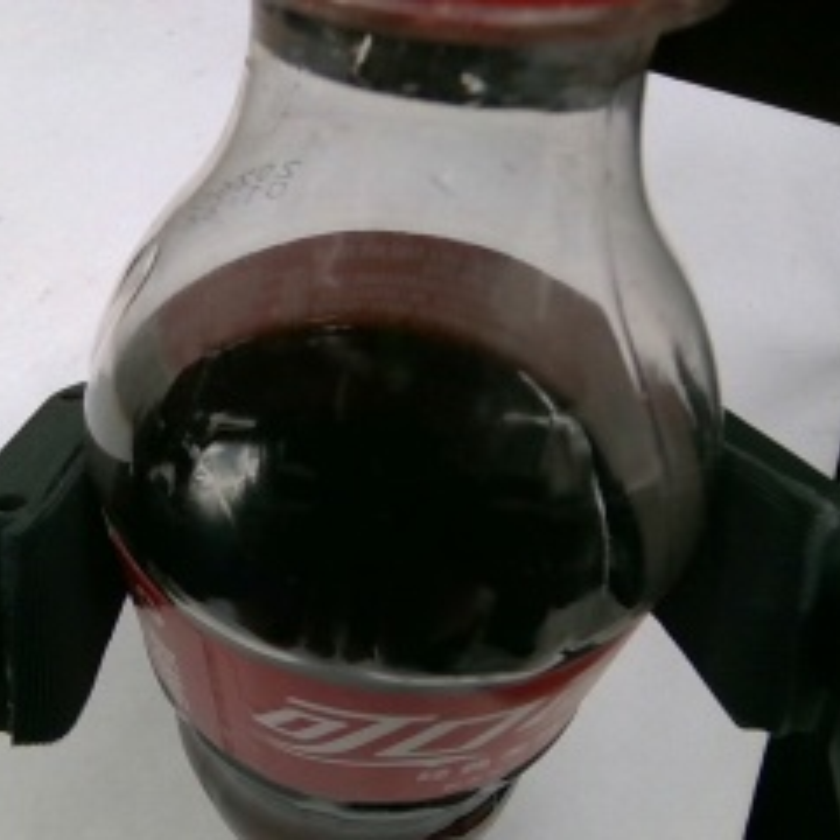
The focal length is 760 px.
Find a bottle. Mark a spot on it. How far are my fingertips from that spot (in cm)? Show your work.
Where the fingertips would meet: pixel (386, 434), depth ≈ 11.2 cm
Bottle: pixel (404, 404), depth ≈ 6.7 cm
Ahead = object depth - fingertip depth = 6.7 - 11.2 = -4.5 cm
Right of the fingertips ≈ -0.2 cm
Down from the fingertips ≈ -0.3 cm
Total distance = sqrt(ahead^2 + right^2 + down^2) = sqrt((-4.5)^2 + (-0.2)^2 + (-0.3)^2) = 4.5 cm
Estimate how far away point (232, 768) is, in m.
0.097
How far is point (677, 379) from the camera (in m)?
0.074
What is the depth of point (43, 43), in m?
0.414
